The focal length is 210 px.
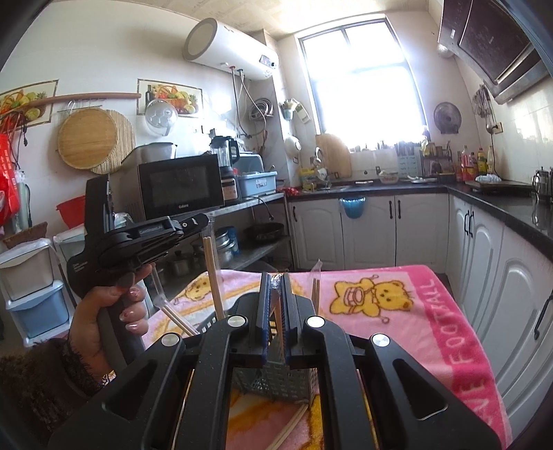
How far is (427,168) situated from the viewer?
1411 mm

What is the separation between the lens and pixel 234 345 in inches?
2.80

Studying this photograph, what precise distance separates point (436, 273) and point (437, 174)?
2.512 feet

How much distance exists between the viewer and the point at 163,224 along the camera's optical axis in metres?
0.187

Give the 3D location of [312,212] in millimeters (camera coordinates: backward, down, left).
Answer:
(-1621, -121, -293)

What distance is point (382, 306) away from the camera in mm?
422

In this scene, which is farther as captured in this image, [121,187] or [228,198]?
[228,198]

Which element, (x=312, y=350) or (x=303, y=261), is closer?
(x=312, y=350)

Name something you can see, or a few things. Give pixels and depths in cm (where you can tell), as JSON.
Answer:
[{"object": "wrapped chopstick", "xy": [278, 323]}, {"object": "grey basket", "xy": [276, 380], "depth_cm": 22.5}]

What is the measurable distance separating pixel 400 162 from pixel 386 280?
152.4 centimetres

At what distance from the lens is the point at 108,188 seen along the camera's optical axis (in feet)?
0.552

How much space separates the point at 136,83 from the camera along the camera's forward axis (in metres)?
0.925

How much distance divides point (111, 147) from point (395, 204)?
1792 mm

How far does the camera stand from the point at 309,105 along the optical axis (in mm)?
1936

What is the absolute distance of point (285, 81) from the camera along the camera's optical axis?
1939mm

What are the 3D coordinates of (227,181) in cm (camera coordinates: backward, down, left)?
(-121.1, -27.3, 27.7)

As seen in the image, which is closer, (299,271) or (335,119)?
(299,271)

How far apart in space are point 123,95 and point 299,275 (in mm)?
1402
